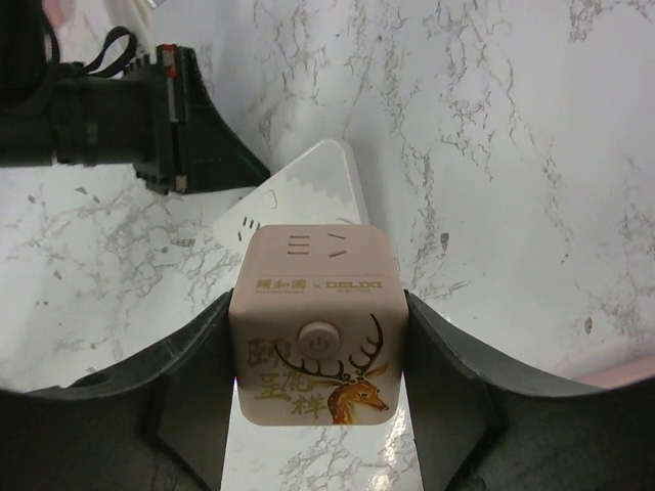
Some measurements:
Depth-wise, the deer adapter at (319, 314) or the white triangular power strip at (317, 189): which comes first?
the deer adapter
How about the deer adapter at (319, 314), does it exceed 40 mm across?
yes
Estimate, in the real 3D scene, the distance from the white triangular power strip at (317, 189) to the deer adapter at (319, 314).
0.201 m
